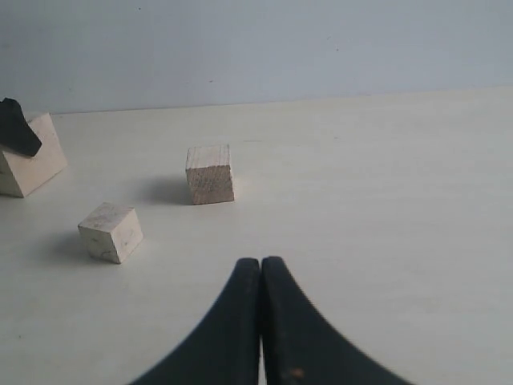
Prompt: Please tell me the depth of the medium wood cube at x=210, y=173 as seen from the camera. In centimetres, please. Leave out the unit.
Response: 43.1

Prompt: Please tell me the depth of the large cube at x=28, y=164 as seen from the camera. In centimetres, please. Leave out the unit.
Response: 49.8

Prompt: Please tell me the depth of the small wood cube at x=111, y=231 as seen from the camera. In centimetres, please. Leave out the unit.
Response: 36.4

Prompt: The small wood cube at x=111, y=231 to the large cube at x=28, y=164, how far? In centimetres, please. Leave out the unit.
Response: 21.2

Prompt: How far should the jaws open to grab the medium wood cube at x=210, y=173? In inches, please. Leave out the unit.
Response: 2.0

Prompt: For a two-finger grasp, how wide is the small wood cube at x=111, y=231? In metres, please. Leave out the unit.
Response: 0.061

